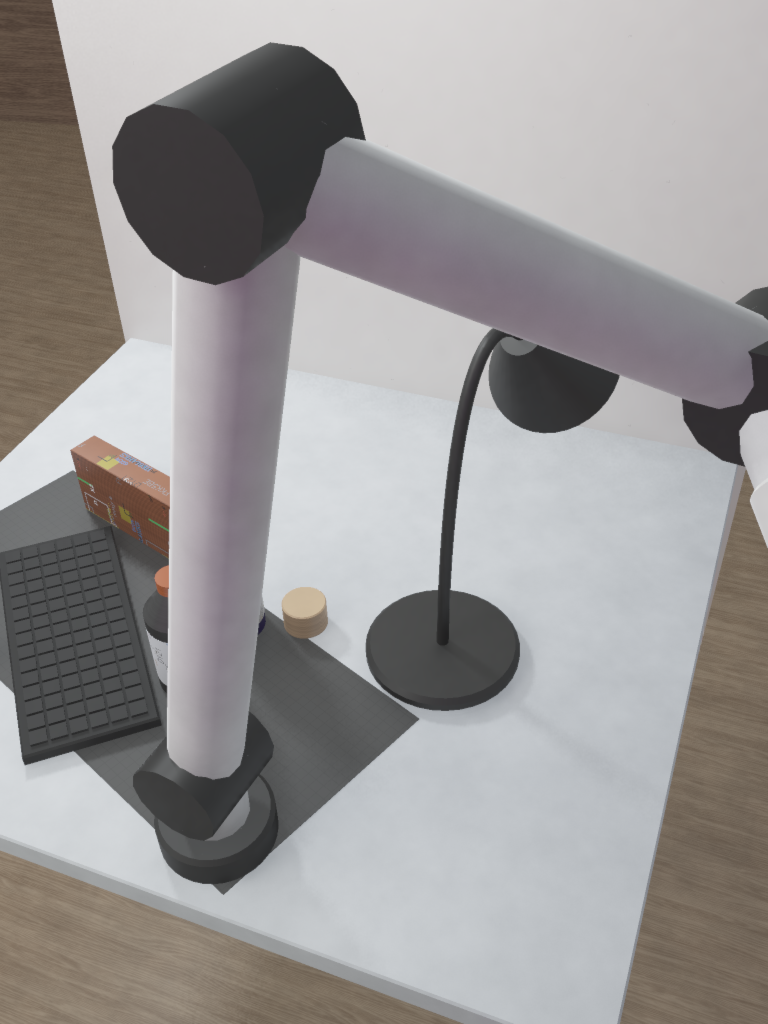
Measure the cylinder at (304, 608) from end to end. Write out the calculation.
Real size ≈ 5.4 cm
Edges: (301, 587), (308, 637)
Size in the image = √((308 − 301)² + (637 − 587)²) = 50 px
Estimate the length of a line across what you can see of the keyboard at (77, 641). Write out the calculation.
Real size ≈ 12.9 cm
Edges: (10, 659), (136, 627)
Size in the image = √((136 − 10)² + (659 − 627)²) = 130 px
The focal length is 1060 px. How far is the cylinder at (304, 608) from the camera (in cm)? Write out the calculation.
Depth = focal length × real size / size in the image = 1060 × 5.4 / 50 = 114.5 cm
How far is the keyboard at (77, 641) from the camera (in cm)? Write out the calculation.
Depth = focal length × real size / size in the image = 1060 × 12.9 / 130 = 105.2 cm
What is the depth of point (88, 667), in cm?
106.0
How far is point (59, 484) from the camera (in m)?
1.31
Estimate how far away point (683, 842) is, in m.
1.95
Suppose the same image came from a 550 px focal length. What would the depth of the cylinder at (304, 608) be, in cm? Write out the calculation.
Depth = focal length × real size / size in the image = 550 × 5.4 / 50 = 59.4 cm
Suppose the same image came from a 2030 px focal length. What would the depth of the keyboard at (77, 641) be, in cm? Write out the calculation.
Depth = focal length × real size / size in the image = 2030 × 12.9 / 130 = 201.4 cm
